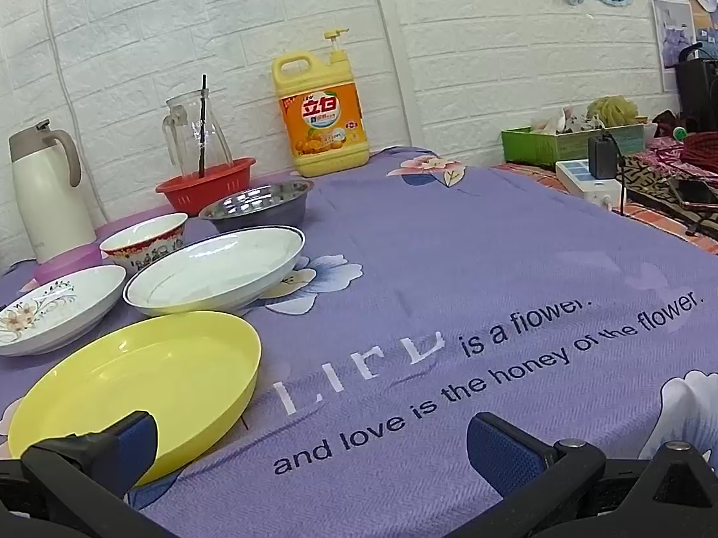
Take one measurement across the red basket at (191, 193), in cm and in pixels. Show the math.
Actual size: about 14.3 cm
Edges: (168, 201), (249, 177)
Size in the image = sqrt((249 - 168)^2 + (201 - 177)^2) = 84 px
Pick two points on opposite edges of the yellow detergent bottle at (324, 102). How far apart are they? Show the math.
Actual size: about 13.8 cm
Edges: (281, 111), (357, 96)
Size in the image = sqrt((357 - 281)^2 + (111 - 96)^2) = 77 px
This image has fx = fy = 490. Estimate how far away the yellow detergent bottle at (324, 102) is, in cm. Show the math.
Depth = focal length * actual size / size in the image = 490 * 13.8 / 77 = 87.8 cm
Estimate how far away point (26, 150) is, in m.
0.734
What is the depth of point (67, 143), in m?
0.740
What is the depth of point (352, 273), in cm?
40.5
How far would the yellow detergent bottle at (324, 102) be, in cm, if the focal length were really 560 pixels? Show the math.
Depth = focal length * actual size / size in the image = 560 * 13.8 / 77 = 100.4 cm
